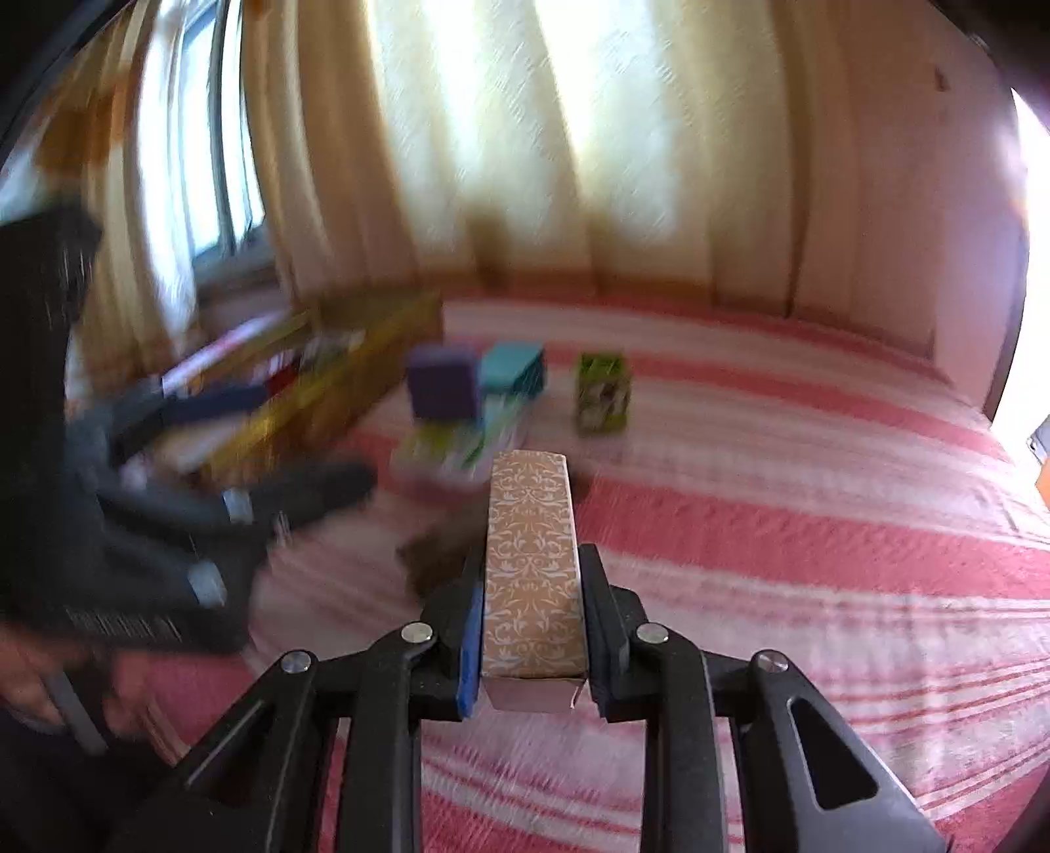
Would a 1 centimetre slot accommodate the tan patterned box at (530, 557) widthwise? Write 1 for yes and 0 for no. 0
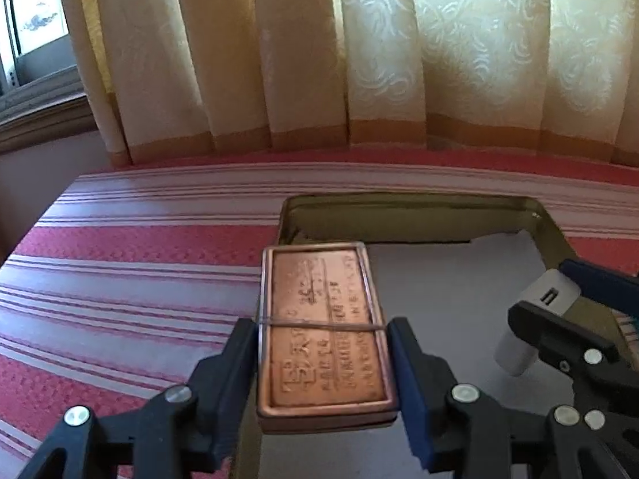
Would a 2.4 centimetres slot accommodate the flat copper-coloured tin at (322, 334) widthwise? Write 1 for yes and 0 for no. 0
